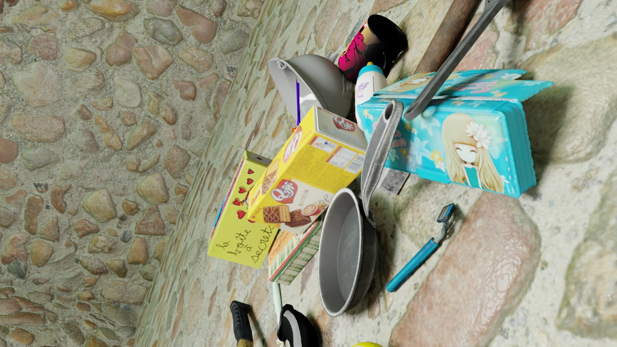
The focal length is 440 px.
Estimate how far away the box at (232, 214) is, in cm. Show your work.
Edges: (270, 159), (231, 262)
True size ≈ 22.7 cm
Size in the image = √((270 − 231)² + (262 − 159)²) = 110 px
Depth = focal length × true size ÷ size in the image = 440 × 22.7 ÷ 110 = 90.8 cm
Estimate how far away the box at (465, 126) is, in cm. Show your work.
Edges: (357, 121), (526, 121)
True size ≈ 19.7 cm
Size in the image = 526 − 357 = 169 px
Depth = focal length × true size ÷ size in the image = 440 × 19.7 ÷ 169 = 51.3 cm
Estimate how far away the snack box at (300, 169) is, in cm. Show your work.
Edges: (348, 119), (273, 226)
True size ≈ 21.3 cm
Size in the image = √((348 − 273)² + (226 − 119)²) = 131 px
Depth = focal length × true size ÷ size in the image = 440 × 21.3 ÷ 131 = 71.5 cm
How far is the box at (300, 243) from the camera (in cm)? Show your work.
Edges: (325, 212), (268, 279)
True size ≈ 17.1 cm
Size in the image = √((325 − 268)² + (279 − 212)²) = 88 px
Depth = focal length × true size ÷ size in the image = 440 × 17.1 ÷ 88 = 85.5 cm
